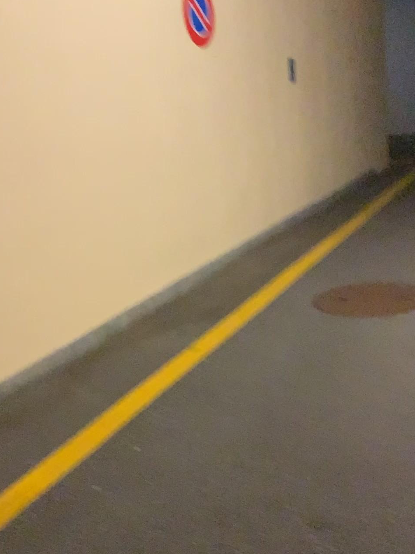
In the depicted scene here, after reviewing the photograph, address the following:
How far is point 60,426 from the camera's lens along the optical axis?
3.31 m

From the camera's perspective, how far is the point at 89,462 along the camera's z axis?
2.93 metres

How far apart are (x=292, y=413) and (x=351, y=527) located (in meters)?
0.91

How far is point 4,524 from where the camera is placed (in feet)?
8.24

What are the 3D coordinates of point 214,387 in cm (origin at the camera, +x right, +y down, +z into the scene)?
(3, 57, 358)

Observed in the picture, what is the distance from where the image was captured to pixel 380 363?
364cm

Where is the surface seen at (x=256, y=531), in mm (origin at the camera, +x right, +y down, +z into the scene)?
(166, 861, 2339)

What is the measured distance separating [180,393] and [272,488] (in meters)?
1.04

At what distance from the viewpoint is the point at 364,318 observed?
14.3 ft

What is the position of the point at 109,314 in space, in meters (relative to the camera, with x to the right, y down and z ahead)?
(-0.65, 0.25, 4.57)

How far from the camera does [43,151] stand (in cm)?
397

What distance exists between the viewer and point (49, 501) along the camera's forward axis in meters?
2.64

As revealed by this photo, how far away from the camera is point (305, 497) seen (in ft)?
8.21

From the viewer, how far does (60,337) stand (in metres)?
4.14

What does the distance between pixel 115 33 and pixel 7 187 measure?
147 centimetres
